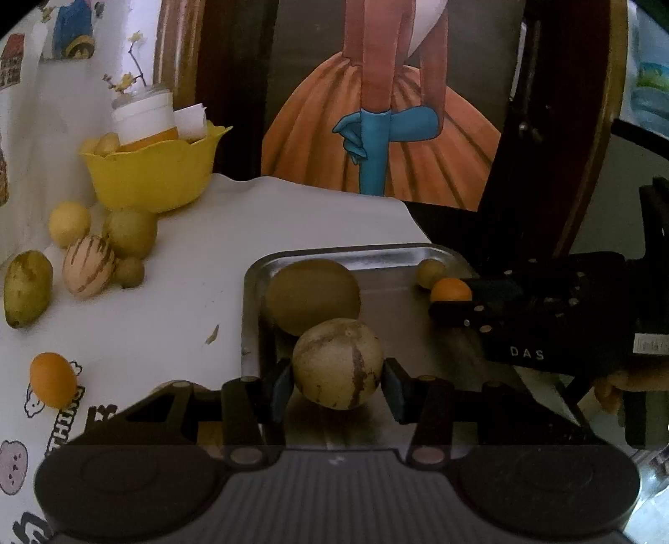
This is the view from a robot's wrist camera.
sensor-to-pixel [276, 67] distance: 53.1 cm
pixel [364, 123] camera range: 63.0 cm
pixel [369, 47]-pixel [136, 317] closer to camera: Pixel [136, 317]
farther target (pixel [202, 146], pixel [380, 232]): Pixel [380, 232]
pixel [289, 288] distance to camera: 19.5 cm
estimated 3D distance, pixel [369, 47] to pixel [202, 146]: 47.9 cm
